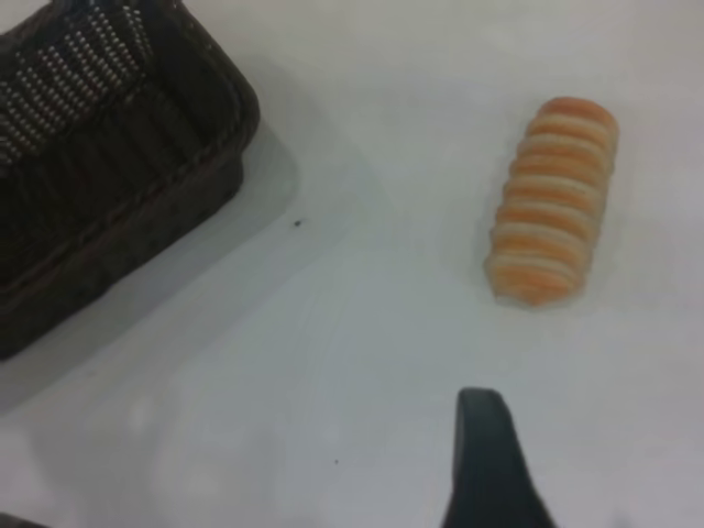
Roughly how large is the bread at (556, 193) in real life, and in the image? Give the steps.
Actual size ~ 14.4 cm
Edges: (525, 305), (583, 99)
Size in the image = sqrt((583 - 525)**2 + (305 - 99)**2) = 214 px
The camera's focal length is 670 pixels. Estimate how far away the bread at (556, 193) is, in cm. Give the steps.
Depth = focal length * actual size / size in the image = 670 * 14.4 / 214 = 45.1 cm
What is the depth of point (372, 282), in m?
0.47
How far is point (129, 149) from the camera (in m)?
0.53
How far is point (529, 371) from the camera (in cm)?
42.2
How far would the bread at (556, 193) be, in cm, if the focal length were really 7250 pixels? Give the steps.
Depth = focal length * actual size / size in the image = 7250 * 14.4 / 214 = 487.9 cm
